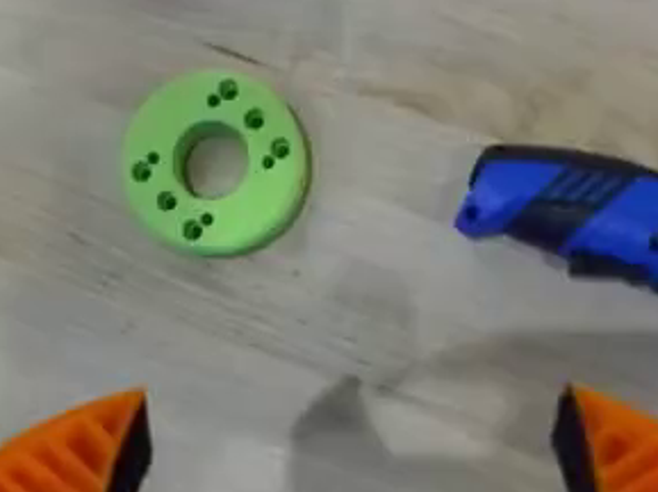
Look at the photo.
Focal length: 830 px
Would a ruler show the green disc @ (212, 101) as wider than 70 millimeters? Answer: Yes
